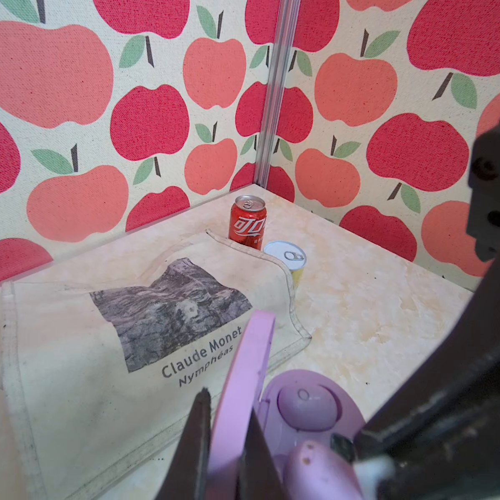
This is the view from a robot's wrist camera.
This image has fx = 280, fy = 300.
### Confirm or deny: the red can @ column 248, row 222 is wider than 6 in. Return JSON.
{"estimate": false}

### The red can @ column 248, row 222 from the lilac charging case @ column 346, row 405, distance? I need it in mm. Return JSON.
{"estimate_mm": 391}

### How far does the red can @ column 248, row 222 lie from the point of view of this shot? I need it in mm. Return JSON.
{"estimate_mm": 484}

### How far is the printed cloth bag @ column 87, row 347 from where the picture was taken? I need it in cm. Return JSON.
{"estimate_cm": 27.3}

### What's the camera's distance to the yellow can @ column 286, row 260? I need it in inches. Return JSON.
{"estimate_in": 18.4}

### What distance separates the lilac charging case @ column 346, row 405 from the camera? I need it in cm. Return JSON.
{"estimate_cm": 10.4}

